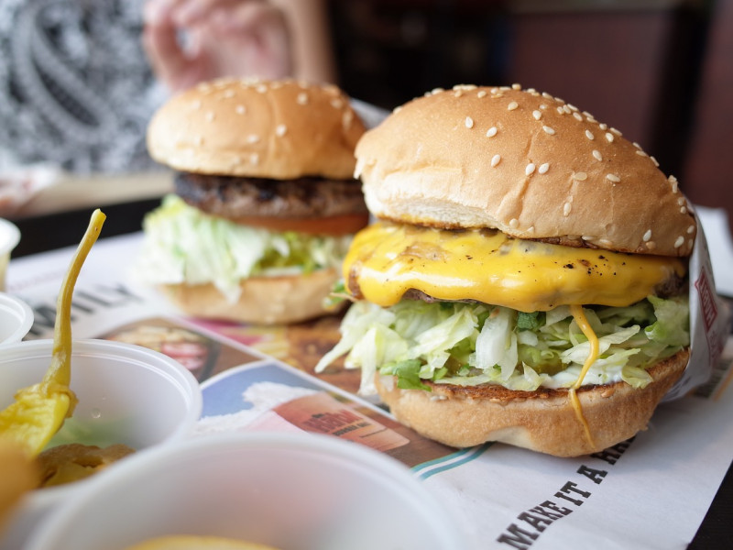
For the grilled patty at (x=269, y=196) and the bottom bun at (x=532, y=412), which is farther from the camera? Answer in JSON.
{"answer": "grilled patty"}
How wide is the hamburger at (x=515, y=272), for grasping purposes (centimetres)? No need to be exact. Answer in JSON.
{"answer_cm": 12}
How far off is the bottom bun at (x=532, y=412) from the burger wrapper paper at (x=703, y=321) (centimetres)? No need to be exact. Answer in JSON.
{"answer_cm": 6}
how long the melted cheese slice at (x=497, y=269) is (centimetres)? No need to be exact. Answer in JSON.
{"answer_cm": 10}
